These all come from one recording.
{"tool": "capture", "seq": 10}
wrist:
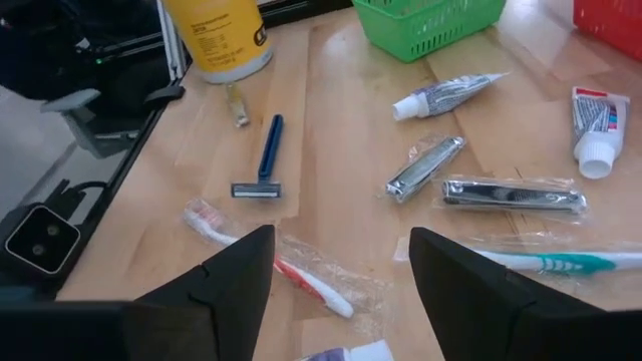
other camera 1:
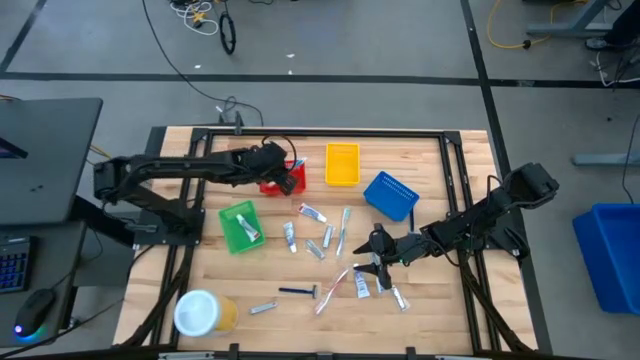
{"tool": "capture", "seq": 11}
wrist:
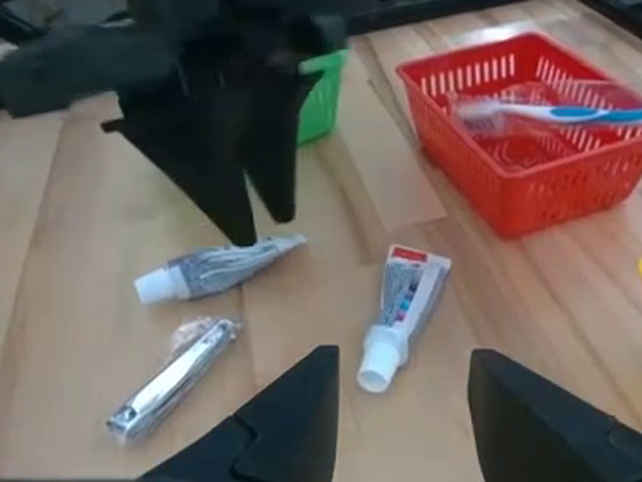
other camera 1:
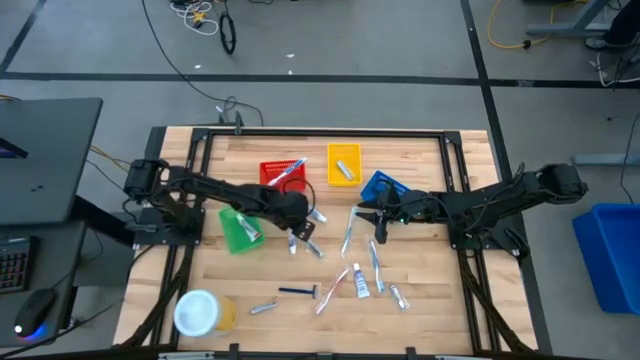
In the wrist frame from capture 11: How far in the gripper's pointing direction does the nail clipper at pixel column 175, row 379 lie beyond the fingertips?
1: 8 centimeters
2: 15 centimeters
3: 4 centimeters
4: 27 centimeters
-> 2
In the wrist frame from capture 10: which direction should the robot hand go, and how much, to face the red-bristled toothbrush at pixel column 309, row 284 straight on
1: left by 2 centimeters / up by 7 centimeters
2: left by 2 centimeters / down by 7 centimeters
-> 2
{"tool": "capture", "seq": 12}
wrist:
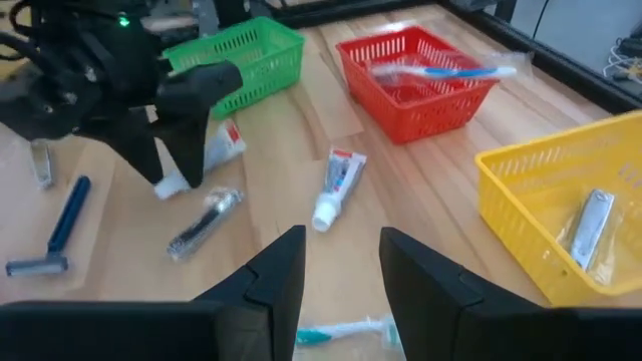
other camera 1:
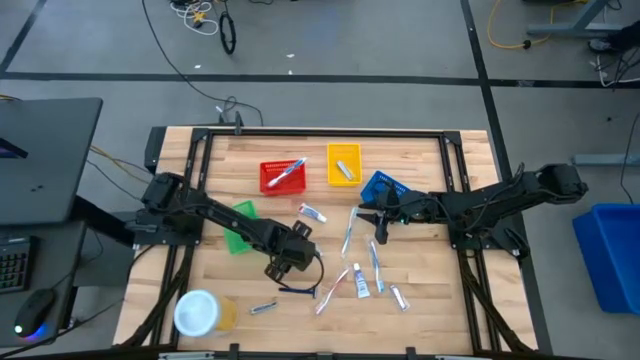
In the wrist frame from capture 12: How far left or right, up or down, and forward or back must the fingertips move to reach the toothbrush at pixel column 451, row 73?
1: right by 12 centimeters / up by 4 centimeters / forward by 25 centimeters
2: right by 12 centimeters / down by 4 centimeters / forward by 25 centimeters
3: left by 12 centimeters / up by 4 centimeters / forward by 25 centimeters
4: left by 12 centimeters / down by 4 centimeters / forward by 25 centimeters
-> 1
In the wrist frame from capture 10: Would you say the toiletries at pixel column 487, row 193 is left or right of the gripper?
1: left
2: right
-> 2
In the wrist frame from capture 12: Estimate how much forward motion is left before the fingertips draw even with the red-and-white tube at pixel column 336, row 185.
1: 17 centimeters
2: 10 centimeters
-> 1
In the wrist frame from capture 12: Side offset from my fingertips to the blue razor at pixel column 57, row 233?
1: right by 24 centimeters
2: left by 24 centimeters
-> 2
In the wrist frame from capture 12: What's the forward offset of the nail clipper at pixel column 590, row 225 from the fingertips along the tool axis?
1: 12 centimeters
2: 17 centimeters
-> 1
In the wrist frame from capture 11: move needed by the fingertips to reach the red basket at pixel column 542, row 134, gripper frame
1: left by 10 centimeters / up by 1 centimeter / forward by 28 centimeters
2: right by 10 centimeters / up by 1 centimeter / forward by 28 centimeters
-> 2
